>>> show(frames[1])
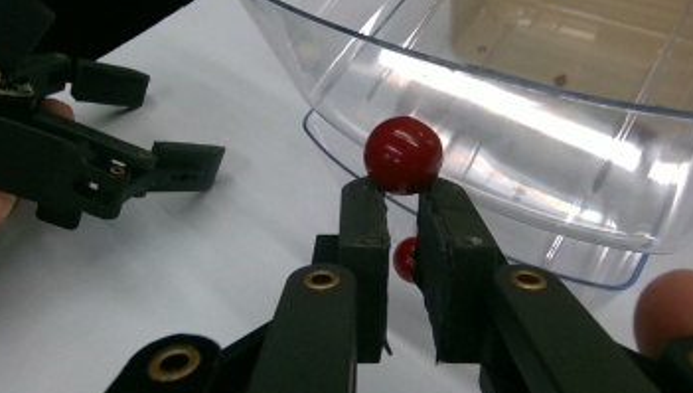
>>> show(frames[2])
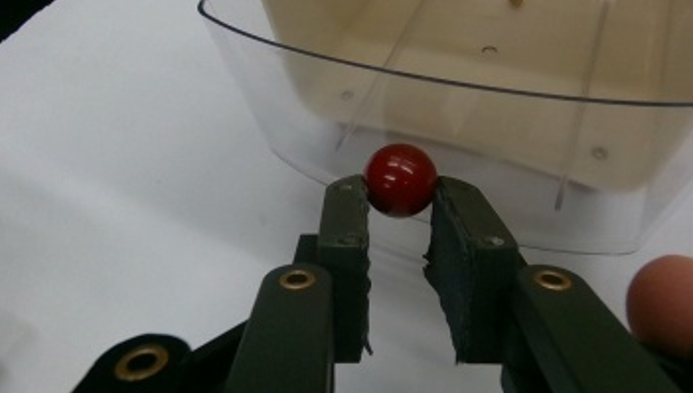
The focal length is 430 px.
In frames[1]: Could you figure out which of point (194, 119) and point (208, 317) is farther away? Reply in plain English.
Between point (194, 119) and point (208, 317), the greater distance from the camera belongs to point (194, 119).

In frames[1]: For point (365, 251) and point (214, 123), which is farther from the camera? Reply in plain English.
Between point (214, 123) and point (365, 251), the one that lies farther from the camera is point (214, 123).

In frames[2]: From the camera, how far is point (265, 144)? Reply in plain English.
The distance between the lens and point (265, 144) is 19.0cm.

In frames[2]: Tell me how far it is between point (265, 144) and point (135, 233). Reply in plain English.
Point (265, 144) and point (135, 233) sit about 6.4cm from each other.

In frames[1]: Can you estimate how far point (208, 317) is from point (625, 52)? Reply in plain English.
A string stretched from point (625, 52) to point (208, 317) would measure 25.3cm.

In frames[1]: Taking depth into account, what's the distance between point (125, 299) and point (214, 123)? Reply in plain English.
Point (125, 299) and point (214, 123) sit about 11.3cm from each other.

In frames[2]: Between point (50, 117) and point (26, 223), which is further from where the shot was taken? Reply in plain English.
Comparing point (50, 117) and point (26, 223), the more distant object is point (50, 117).

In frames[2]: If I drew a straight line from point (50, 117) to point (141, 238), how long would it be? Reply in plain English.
Measured in 3D, the distance from point (50, 117) to point (141, 238) is 10.7cm.

